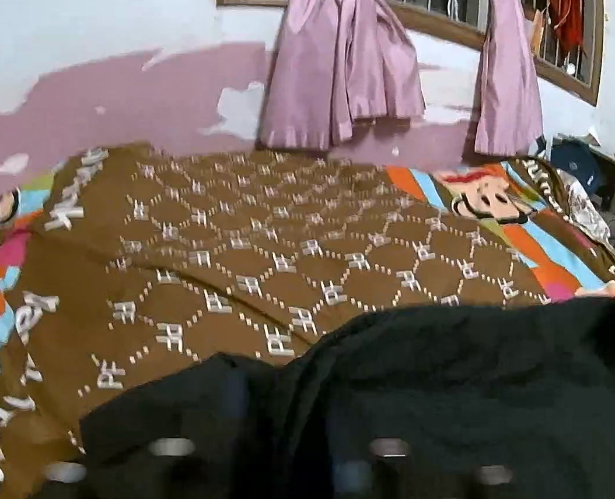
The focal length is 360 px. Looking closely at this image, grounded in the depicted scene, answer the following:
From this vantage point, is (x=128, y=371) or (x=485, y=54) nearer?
(x=128, y=371)

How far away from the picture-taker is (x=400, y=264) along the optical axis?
0.44 metres

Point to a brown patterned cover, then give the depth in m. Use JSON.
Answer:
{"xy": [304, 245], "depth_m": 0.472}

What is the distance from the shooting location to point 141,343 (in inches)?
11.00

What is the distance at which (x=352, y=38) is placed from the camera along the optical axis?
772 millimetres

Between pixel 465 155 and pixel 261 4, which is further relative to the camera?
pixel 465 155

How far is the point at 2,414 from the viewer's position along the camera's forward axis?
0.21 m

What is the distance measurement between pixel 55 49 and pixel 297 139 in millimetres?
658

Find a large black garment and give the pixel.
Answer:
(479, 391)

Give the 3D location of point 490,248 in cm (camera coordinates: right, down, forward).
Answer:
(26.5, -0.7, 46.9)

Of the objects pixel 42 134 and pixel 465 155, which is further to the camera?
pixel 465 155

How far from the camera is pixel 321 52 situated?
30.65 inches

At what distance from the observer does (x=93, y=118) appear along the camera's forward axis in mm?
710

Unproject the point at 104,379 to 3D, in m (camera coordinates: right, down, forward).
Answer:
(-0.163, 0.102, 0.239)

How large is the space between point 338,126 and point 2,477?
0.89 meters

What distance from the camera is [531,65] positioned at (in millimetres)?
924

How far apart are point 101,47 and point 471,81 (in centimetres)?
105.2

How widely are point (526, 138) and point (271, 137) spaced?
893 mm

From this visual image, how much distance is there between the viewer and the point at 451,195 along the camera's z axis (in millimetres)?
837
